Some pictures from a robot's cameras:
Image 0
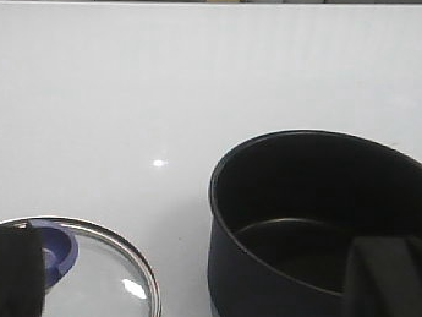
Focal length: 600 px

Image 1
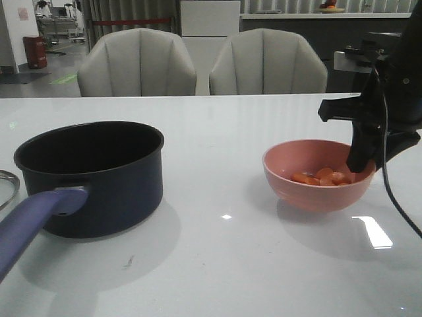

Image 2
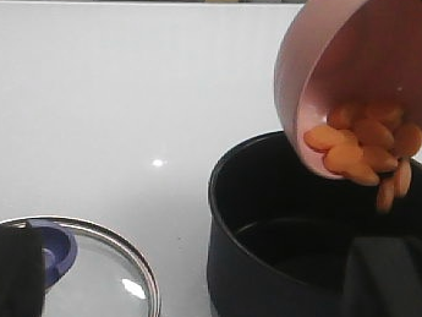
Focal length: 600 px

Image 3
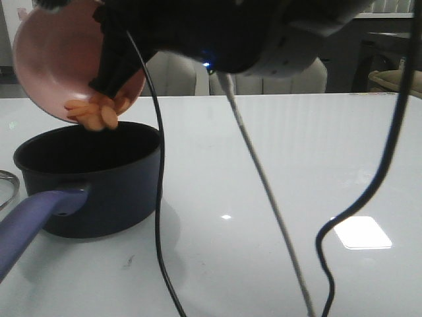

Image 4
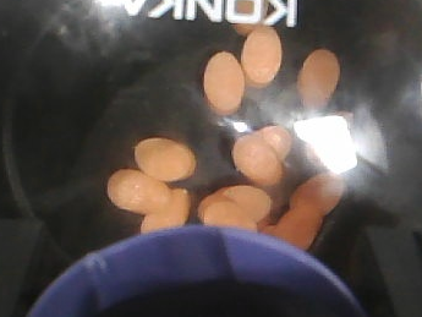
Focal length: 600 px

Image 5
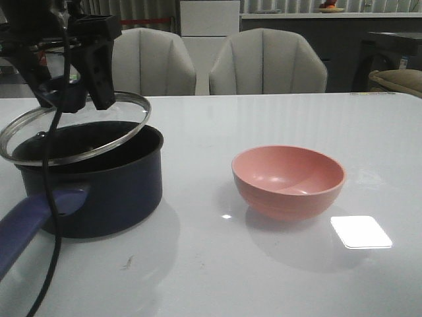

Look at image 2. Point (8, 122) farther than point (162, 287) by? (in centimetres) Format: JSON {"answer_cm": 15.6}
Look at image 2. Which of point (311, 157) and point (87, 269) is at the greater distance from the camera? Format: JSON {"answer": "point (87, 269)"}
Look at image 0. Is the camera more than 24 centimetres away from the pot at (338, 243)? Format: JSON {"answer": true}
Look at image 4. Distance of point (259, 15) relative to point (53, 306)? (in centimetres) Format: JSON {"answer_cm": 18.1}
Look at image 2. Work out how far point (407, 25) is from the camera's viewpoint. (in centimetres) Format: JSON {"answer_cm": 36.1}
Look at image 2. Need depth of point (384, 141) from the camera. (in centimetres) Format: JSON {"answer_cm": 36.3}
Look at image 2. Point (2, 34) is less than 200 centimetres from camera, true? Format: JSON {"answer": true}
